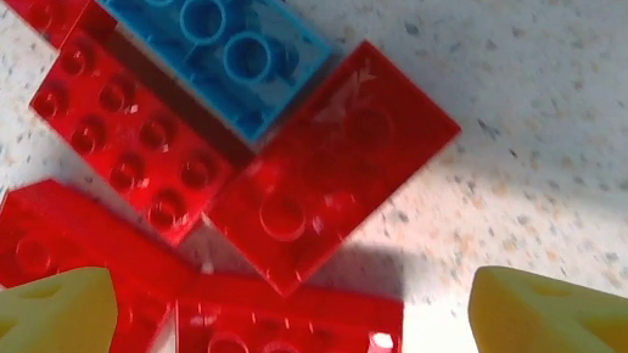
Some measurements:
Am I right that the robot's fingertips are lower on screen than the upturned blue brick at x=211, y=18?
yes
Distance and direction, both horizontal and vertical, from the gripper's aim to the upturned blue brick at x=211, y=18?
left by 2.2 centimetres, up by 3.8 centimetres
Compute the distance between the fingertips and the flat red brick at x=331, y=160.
3.7 centimetres
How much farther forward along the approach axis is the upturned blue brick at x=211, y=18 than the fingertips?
6.1 centimetres
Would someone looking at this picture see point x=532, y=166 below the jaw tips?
no
